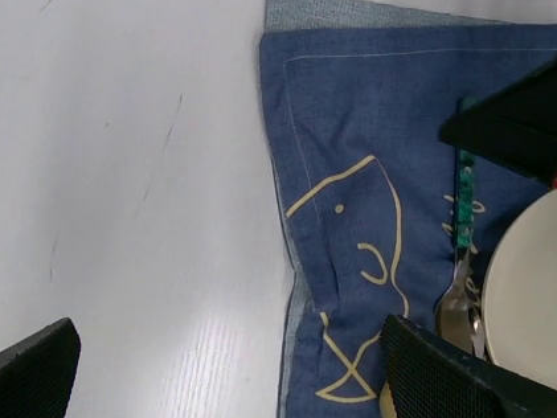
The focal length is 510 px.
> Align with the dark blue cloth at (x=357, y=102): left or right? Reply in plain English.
Hmm, right.
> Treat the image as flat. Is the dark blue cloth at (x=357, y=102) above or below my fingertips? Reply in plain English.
In the image, the dark blue cloth at (x=357, y=102) is above the fingertips.
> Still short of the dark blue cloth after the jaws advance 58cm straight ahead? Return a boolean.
false
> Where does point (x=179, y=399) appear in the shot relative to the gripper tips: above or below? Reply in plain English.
In the shot, point (x=179, y=399) is below the gripper tips.
